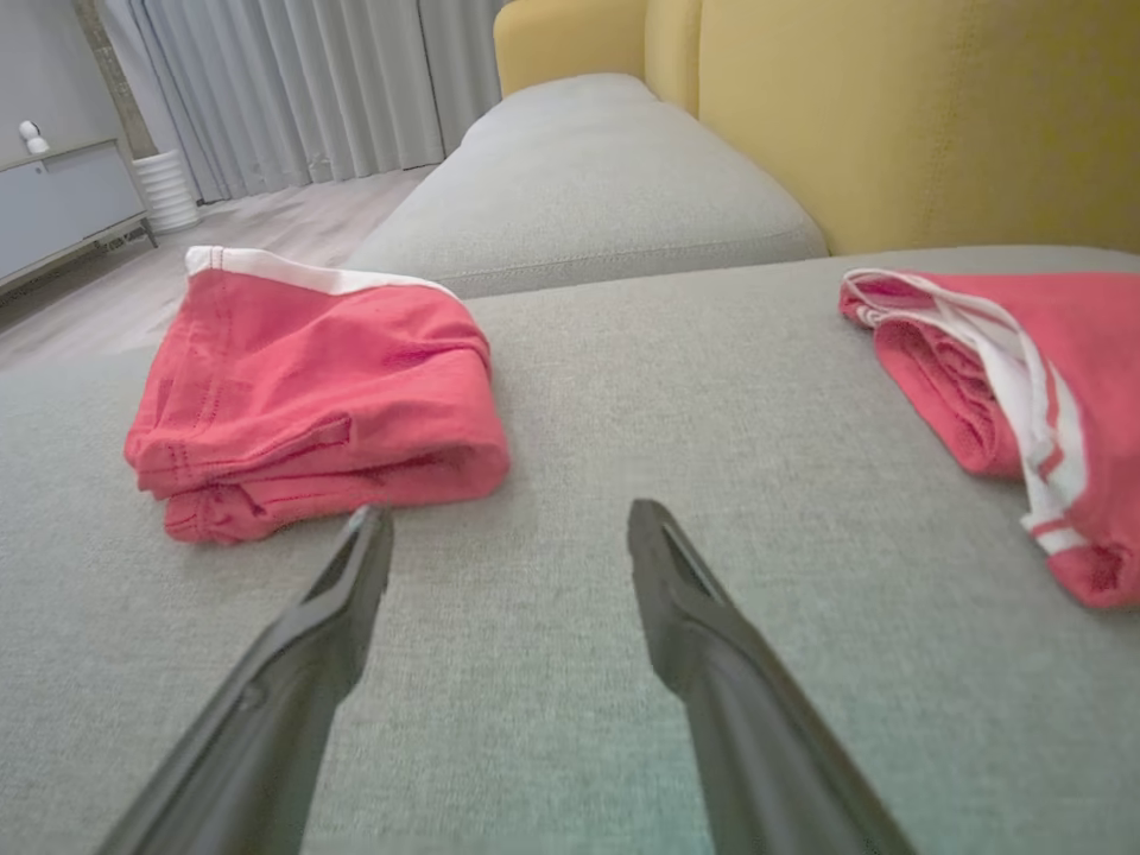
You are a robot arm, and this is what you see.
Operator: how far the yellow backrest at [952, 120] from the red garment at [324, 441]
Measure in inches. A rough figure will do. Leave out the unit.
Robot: 22
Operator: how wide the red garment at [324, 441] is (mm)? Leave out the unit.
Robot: 151
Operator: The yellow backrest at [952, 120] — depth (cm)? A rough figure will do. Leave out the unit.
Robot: 46
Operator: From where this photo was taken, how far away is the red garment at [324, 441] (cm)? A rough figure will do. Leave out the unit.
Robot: 21
